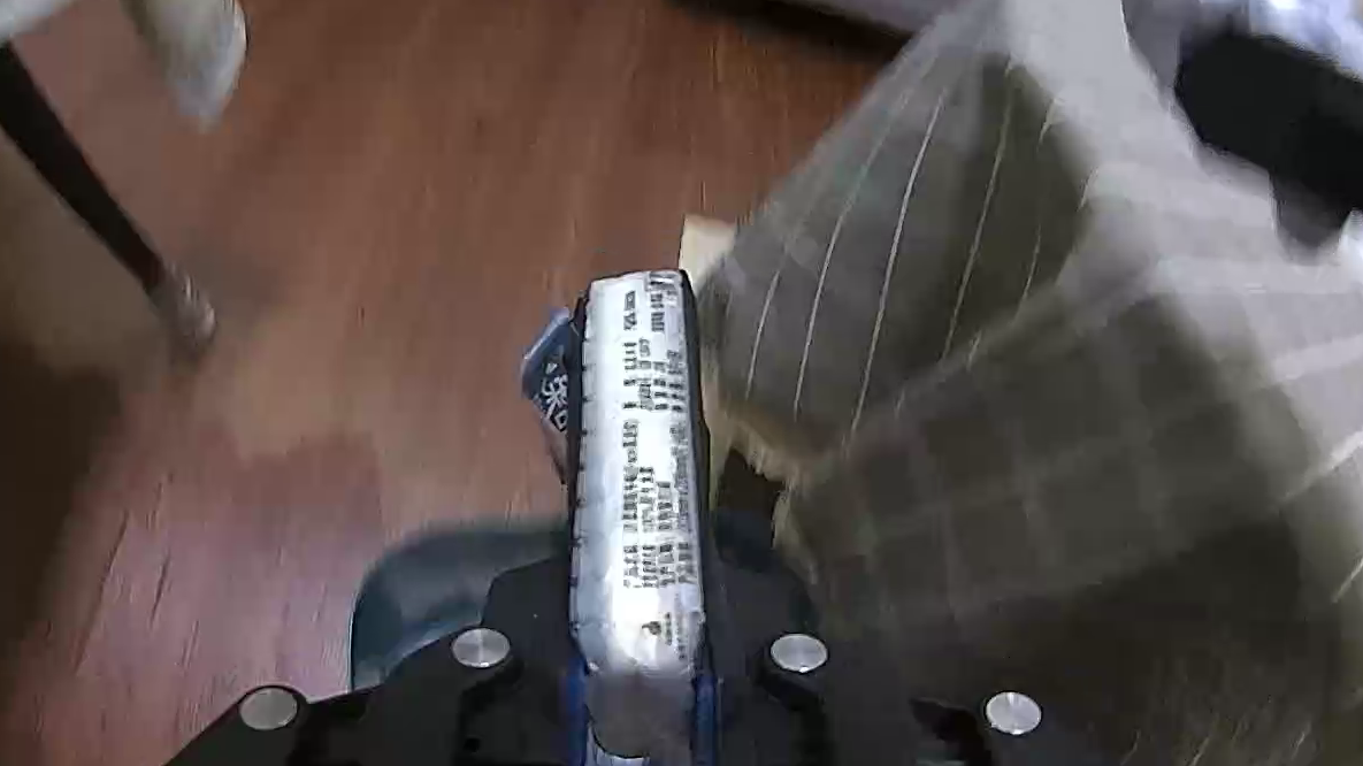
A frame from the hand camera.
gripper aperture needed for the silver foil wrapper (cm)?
Something like 1.7 cm.
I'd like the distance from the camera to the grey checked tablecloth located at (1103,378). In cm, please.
Looks like 15.8 cm.
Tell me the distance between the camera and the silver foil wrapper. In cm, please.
Somewhere near 9.6 cm.
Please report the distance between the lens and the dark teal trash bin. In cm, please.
Roughly 30.5 cm from the viewpoint.
